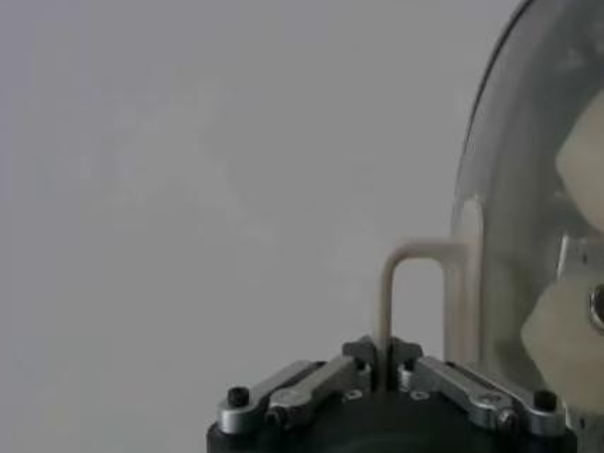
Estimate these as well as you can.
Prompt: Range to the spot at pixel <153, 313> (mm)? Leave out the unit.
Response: 498

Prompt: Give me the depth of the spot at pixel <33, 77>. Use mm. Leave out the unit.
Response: 542

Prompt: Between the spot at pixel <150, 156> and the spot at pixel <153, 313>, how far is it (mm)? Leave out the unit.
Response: 165

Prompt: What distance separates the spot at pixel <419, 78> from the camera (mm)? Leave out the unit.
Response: 502

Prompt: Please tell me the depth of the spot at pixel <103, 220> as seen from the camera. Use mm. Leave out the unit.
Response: 515

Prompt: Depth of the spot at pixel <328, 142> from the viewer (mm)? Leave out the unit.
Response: 501

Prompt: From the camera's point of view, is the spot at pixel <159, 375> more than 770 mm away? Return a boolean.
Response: false

